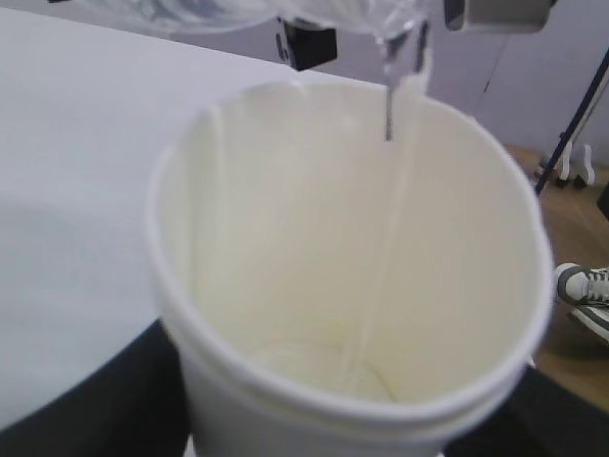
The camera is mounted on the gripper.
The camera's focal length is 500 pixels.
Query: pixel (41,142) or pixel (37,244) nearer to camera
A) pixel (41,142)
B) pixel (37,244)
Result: B
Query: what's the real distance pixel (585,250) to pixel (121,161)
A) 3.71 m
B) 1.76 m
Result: B
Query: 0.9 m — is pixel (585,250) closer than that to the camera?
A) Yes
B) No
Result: B
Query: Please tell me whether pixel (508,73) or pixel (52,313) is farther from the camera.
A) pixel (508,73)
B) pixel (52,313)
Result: A
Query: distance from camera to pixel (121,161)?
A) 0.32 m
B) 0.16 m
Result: A
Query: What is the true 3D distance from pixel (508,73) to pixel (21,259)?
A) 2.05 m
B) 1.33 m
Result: A
